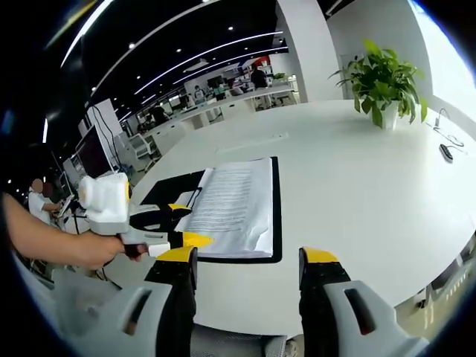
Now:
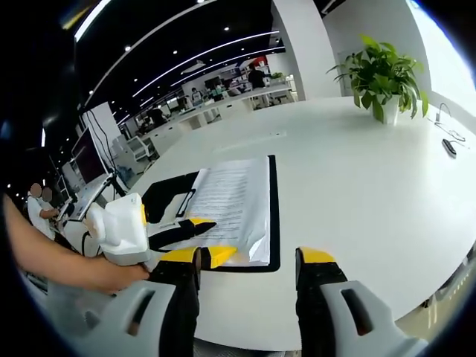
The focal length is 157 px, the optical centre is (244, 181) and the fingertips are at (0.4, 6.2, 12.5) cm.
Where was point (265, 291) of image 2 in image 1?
[267, 280]
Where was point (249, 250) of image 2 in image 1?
[253, 242]
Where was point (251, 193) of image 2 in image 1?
[255, 191]
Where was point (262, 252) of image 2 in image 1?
[265, 244]
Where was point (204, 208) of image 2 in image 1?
[210, 204]
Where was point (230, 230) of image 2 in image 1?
[235, 224]
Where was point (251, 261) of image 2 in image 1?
[254, 252]
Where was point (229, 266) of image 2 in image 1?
[233, 258]
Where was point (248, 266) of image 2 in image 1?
[252, 258]
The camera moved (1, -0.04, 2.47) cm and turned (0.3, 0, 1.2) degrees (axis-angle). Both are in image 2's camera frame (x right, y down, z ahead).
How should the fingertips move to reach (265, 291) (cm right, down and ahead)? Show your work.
Same point in image 1: (267, 280)
Lens distortion: too large to triangulate
Depth ≈ 16.6 cm
Right of the camera ≈ 2.7 cm
Down from the camera ≈ 14.3 cm
Offset = (right, down, depth) - fingertips = (2.7, 14.3, 16.6) - (0.4, 6.2, 12.5) = (2.3, 8.1, 4.1) cm
Between the fingers? no
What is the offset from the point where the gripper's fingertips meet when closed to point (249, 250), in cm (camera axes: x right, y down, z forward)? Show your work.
Same point in image 1: (253, 242)
Lens distortion: small
Corrected for the turn = (253, 242) rotated by (-0.3, 0, -1.2) degrees = (254, 243)
Disparity in y = 243 - 250 = -7 px, too small to triangulate
Depth ≈ 21.2 cm
Right of the camera ≈ 0.8 cm
Down from the camera ≈ 9.9 cm
Offset = (right, down, depth) - fingertips = (0.8, 9.9, 21.2) - (0.4, 6.2, 12.5) = (0.4, 3.7, 8.7) cm
Between the fingers? no
